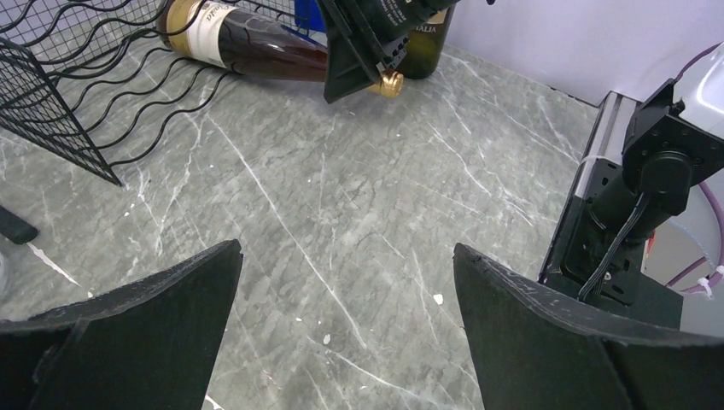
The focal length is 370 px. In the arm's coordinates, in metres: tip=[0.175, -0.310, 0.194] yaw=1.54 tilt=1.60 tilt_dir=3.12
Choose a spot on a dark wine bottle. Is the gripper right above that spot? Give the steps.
Dark wine bottle: at (257, 44)
Going straight down, the gripper lands at: (325, 379)
Gap right in the picture ≈ -0.114 m
Gap up in the picture ≈ 0.355 m
Picture right, in the arm's axes = (cos(yaw), sin(yaw)) = (cos(1.54), sin(1.54)) = (0.031, 1.000)
Picture up, in the arm's axes = (-sin(yaw), cos(yaw)) = (-1.000, 0.031)
Move = gap right × picture right + gap up × picture up = -0.114 × (0.031, 1.000) + 0.355 × (-1.000, 0.031) = (-0.359, -0.103) m
Target = tip + move = (0.175, -0.310) + (-0.359, -0.103) = (-0.184, -0.413) m
Length of the move = √((-0.359)² + (-0.103)²) = 0.373 m
Lined up (within 0.02 m)? 0.373 ≥ 0.02, so no
